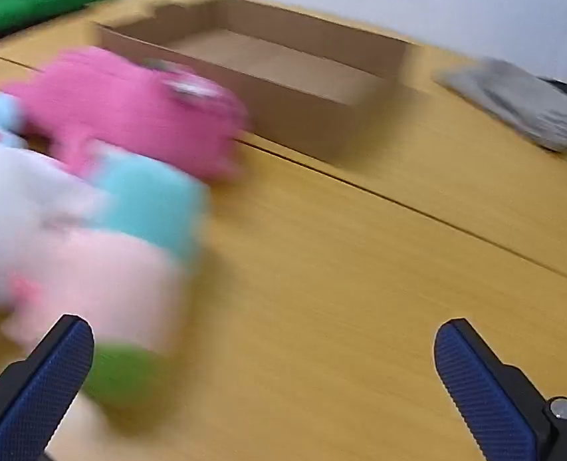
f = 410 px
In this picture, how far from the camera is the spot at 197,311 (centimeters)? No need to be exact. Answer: 32 cm
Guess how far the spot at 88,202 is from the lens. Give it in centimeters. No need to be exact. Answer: 27 cm
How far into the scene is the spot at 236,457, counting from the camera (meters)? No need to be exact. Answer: 0.24 m
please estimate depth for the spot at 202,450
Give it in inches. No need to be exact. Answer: 9 in
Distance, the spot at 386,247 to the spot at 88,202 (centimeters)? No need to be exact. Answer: 27 cm
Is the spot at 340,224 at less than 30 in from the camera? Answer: yes
